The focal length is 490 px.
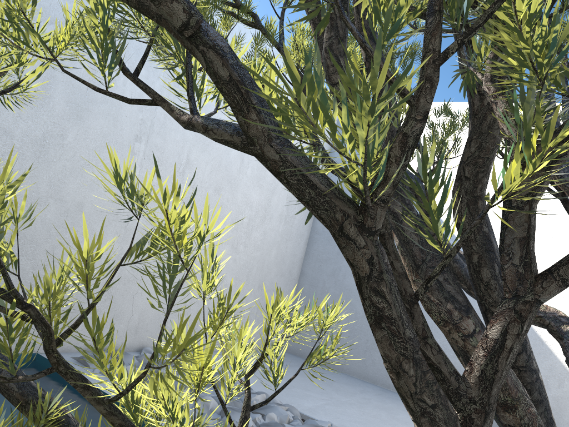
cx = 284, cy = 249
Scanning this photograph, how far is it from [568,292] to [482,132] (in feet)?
13.0

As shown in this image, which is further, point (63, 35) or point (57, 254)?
point (57, 254)

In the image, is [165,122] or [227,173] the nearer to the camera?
[165,122]

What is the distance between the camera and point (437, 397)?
0.73 feet

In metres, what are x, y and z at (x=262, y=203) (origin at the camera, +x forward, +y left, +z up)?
(4.53, 0.20, 0.42)

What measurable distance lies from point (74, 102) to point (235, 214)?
1.67 metres

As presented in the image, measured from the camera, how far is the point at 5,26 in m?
0.25

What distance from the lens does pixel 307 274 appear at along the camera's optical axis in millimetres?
5207

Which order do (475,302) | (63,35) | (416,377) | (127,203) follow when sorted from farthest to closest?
(475,302) → (63,35) → (127,203) → (416,377)

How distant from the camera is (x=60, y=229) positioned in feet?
9.82

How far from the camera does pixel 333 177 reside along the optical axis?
206 inches

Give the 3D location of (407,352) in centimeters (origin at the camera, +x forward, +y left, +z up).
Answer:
(22, -5, -5)

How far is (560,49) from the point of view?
1333 millimetres

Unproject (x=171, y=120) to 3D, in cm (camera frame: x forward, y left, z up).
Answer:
(352, 81, 92)

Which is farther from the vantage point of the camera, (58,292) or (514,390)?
(514,390)

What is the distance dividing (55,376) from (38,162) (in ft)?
4.03

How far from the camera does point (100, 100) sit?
305 centimetres

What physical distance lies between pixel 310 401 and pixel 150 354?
1.17 metres

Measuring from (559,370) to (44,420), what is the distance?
13.9 feet

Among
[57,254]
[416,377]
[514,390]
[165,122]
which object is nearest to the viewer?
[416,377]

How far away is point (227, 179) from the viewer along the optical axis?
4096mm

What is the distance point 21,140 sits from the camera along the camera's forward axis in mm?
2718

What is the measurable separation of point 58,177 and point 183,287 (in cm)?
134
